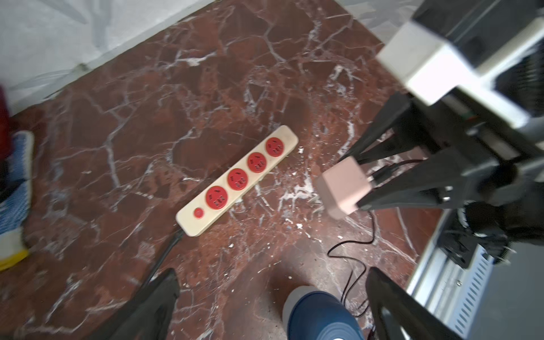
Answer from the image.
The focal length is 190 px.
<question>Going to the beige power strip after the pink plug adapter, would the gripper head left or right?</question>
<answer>Left</answer>
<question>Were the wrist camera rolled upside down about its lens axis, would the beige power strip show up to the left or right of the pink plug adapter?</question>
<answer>Right</answer>
